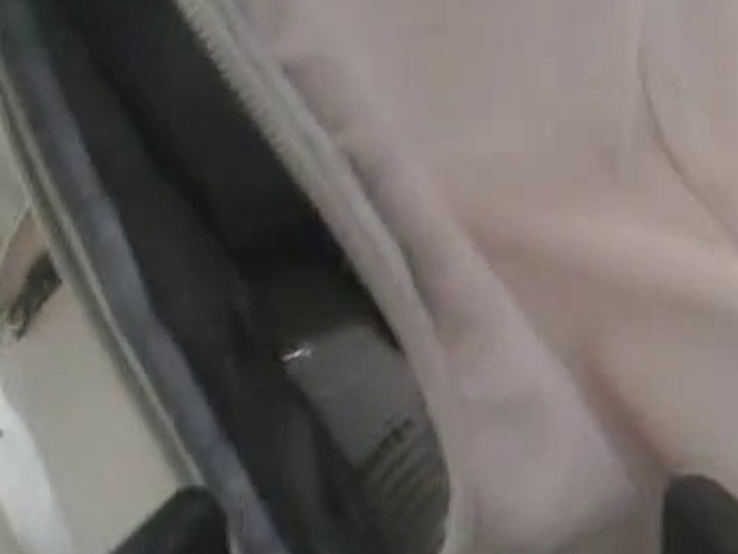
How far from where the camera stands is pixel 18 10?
21.7 cm

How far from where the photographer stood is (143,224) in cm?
22.9

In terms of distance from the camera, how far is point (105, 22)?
0.246 m

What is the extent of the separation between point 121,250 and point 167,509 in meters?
0.110

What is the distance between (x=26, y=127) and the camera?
0.214 m

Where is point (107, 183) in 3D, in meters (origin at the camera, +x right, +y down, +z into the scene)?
(-0.058, -0.021, 0.222)

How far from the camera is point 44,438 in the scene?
1.115ft

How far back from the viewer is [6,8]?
215mm

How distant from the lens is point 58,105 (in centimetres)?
21.7

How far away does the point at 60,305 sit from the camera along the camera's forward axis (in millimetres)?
315

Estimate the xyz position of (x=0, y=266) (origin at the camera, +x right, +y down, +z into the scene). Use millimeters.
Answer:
(-114, -3, 314)

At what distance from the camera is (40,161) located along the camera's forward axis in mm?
213

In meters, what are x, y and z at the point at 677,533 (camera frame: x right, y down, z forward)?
(0.035, 0.029, 0.108)
